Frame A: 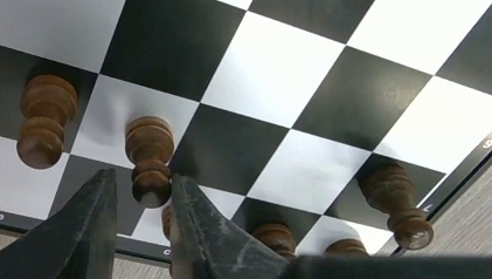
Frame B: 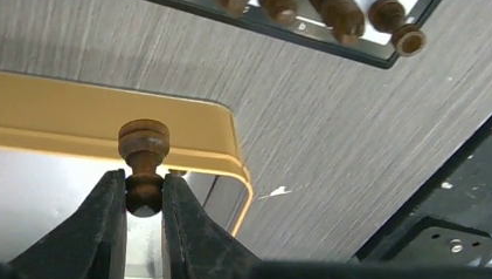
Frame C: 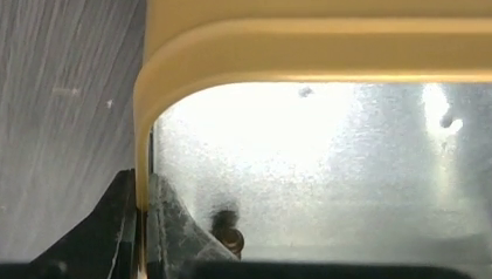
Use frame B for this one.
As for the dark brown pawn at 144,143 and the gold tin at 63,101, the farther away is the gold tin.
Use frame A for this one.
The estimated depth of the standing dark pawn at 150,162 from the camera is 14 centimeters.
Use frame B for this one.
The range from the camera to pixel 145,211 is 14 centimeters.
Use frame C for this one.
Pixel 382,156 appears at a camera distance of 20 centimeters.
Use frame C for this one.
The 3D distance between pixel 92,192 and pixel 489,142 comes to 17 centimeters.
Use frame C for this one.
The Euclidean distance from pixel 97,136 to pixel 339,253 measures 13 centimeters.
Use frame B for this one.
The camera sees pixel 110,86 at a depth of 28 centimeters.
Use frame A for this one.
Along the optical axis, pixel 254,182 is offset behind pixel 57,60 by 4 centimeters.
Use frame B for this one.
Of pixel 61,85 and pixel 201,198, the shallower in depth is pixel 61,85.
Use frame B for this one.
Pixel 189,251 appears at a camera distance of 9 centimeters.
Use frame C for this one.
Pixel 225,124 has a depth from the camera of 18 centimeters.
